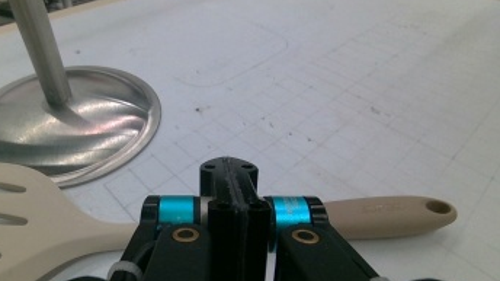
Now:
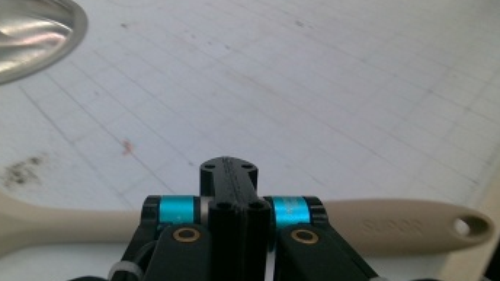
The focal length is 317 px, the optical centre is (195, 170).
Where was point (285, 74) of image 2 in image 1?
[377, 176]
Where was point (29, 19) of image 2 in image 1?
[106, 103]
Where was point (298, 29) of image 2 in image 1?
[376, 118]
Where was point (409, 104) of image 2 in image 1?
out of view
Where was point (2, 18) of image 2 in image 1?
[79, 102]
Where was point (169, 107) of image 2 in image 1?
hidden
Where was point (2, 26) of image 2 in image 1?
[80, 111]
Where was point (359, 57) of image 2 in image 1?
[448, 154]
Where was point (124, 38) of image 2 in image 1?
[201, 126]
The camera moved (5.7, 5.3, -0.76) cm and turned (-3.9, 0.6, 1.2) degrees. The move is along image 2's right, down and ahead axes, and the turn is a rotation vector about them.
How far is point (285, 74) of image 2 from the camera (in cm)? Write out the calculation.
Same point in image 1: (377, 176)
Lens distortion: small
With the camera's turn undone = (377, 176) rotated by (3.9, -0.6, -1.2) degrees = (373, 151)
Shift in x = 373 − 285 = 88 px
Pixels from centre = 373 − 195 = 178 px
Depth = (focal length × move right − pixels from centre × move ahead) / shift = (317 × 5.7 − 178 × (-0.76)) / 88 = (1806.9 − (-135.28)) / 88 = 1942.18 / 88 = 22.1 cm
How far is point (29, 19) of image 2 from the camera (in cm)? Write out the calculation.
Same point in image 1: (106, 103)
Lens distortion: small
With the camera's turn undone = (106, 103) rotated by (3.9, -0.6, -1.2) degrees = (99, 82)
Shift in x = 99 − 29 = 70 px
Pixels from centre = 99 − 195 = -96 px
Depth = (focal length × move right − pixels from centre × move ahead) / shift = (317 × 5.7 − (-96) × (-0.76)) / 70 = (1806.9 − 72.96) / 70 = 1733.94 / 70 = 24.8 cm
